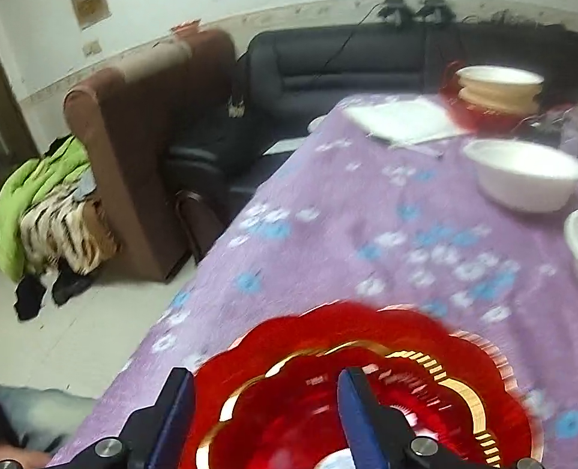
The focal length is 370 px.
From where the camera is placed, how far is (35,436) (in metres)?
0.362

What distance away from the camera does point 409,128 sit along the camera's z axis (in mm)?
574

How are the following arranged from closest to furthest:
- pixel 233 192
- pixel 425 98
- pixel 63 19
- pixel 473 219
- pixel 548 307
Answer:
pixel 548 307
pixel 473 219
pixel 425 98
pixel 233 192
pixel 63 19

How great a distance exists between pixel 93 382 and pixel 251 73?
148.7 cm

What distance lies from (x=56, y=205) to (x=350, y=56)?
1.548 meters

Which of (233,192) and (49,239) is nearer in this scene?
(233,192)

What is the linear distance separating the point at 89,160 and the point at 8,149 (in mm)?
2111

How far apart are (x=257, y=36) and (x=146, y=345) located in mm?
1725

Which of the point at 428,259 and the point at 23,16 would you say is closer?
the point at 428,259

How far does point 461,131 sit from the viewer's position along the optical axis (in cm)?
55.2

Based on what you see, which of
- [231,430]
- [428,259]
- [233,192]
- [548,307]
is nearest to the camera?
[231,430]

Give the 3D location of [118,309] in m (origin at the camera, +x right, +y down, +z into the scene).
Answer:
(-0.754, 0.318, 1.492)

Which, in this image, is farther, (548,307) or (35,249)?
(35,249)

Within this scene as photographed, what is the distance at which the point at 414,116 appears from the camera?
62.0cm

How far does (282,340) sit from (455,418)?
0.388 ft

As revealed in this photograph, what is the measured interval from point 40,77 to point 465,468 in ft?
11.030

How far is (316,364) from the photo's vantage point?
22.3 centimetres

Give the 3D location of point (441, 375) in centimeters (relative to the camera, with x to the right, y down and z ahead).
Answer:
(9.2, 8.1, 19.5)

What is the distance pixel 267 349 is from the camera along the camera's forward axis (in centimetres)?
22.4

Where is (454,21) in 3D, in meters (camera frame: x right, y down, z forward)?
(0.744, -0.973, 1.344)

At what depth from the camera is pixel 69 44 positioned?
208.7 cm

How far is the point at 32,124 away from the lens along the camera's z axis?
2.624m

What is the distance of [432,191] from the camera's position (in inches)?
16.40
